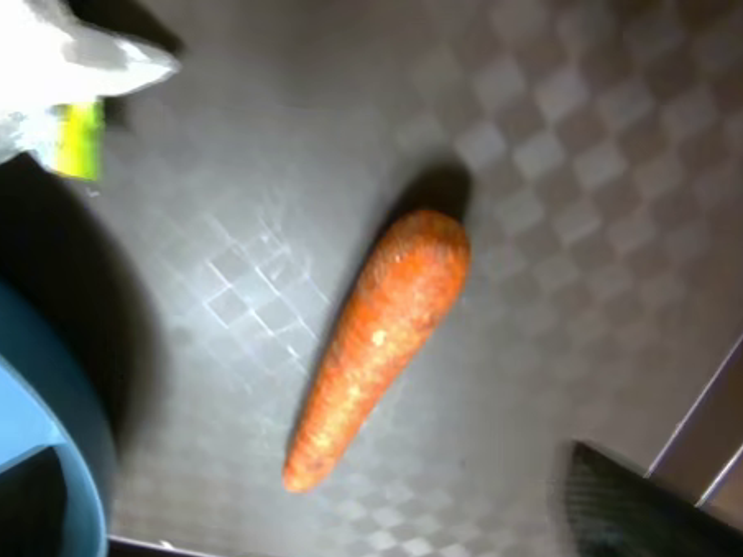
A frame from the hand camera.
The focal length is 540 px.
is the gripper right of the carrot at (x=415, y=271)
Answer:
no
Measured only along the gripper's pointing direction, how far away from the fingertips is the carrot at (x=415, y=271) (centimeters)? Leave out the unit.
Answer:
6.7
